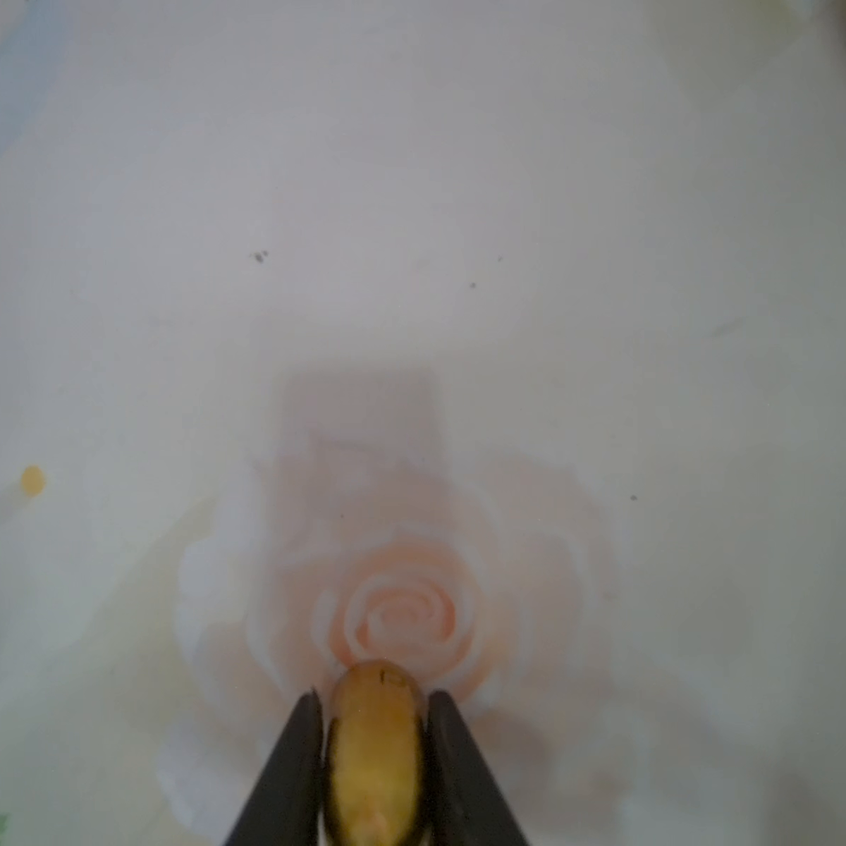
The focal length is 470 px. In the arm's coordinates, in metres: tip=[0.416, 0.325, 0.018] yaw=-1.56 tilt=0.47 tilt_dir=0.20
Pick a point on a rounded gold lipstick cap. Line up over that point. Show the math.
Rounded gold lipstick cap: pixel (376, 740)
Where the gripper would land: (375, 712)
Offset right in the image ≈ 0.002 m
Offset up in the image ≈ 0.006 m, ignoring height (the point only appears below the landing spot because of the viewpoint)
Image right, in the arm's axes = (cos(yaw), sin(yaw)) = (cos(-1.56), sin(-1.56)) = (0.011, -1.000)
Image up, in the arm's axes = (-sin(yaw), cos(yaw)) = (1.000, 0.011)
Move = offset right · image right + offset up · image up = 0.002 · (0.011, -1.000) + 0.006 · (1.000, 0.011) = (0.006, -0.002) m
Goal = tip + move = (0.416, 0.325) + (0.006, -0.002) = (0.422, 0.323) m
Distance to move = √(0.006² + (-0.002)²) = 0.006 m
Lined up before the move (within 0.02 m)? 0.006 < 0.02, so yes
